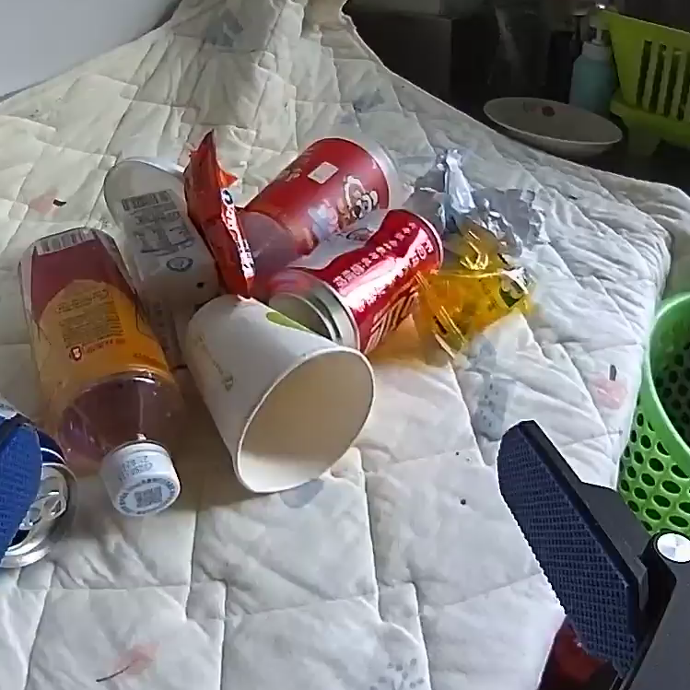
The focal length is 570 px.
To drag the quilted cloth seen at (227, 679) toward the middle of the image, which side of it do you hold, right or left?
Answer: right
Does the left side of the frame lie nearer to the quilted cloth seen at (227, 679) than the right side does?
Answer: yes
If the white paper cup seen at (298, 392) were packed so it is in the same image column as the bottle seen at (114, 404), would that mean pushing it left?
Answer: yes
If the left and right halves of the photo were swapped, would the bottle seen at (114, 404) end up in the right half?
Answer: yes
